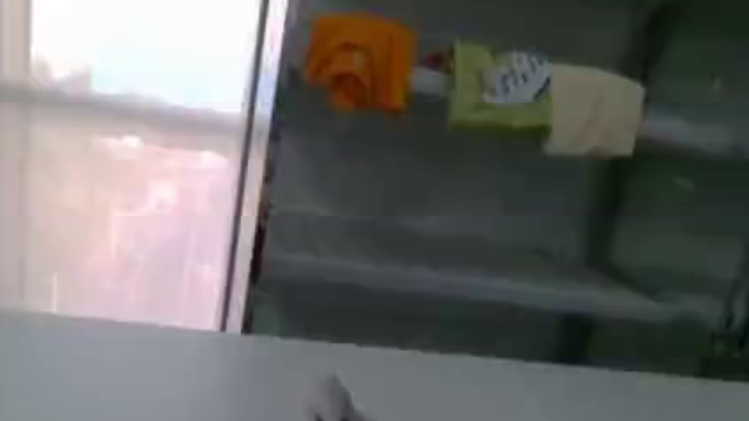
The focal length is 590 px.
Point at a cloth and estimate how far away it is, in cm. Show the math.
Position in the image: (362, 48)
Edge pixels: (308, 54), (410, 71)
Size in pixels = sqrt((410 - 308)^2 + (71 - 54)^2) = 103 px
Actual size: about 17.4 cm
Distance from the camera = focal length * actual size / size in pixels = 590 * 17.4 / 103 = 99.7 cm
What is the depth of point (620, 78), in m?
1.063
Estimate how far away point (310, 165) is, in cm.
138.6
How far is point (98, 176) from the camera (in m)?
1.554
